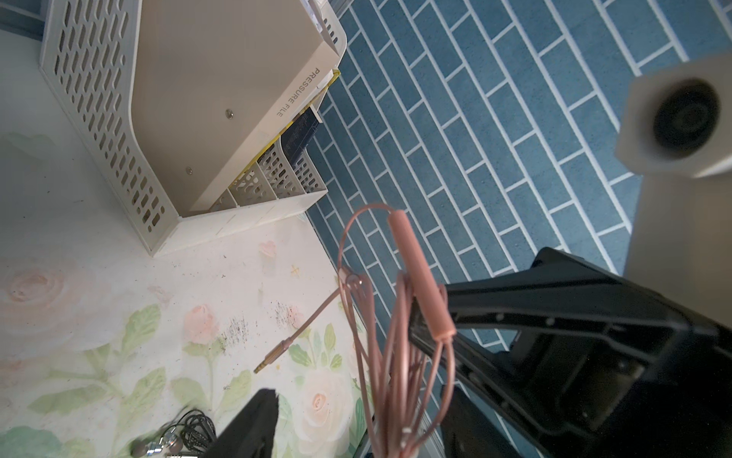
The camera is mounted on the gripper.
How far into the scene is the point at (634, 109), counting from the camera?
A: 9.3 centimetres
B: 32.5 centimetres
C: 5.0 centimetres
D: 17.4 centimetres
A
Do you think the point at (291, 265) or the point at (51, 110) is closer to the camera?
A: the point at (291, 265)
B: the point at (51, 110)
B
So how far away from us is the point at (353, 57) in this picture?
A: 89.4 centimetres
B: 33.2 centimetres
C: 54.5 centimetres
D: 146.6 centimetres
C
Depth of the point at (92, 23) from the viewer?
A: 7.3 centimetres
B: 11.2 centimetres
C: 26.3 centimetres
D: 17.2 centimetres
C
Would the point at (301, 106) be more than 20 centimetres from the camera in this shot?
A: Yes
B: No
A
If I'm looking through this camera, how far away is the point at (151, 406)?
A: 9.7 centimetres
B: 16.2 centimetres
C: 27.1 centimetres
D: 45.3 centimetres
C
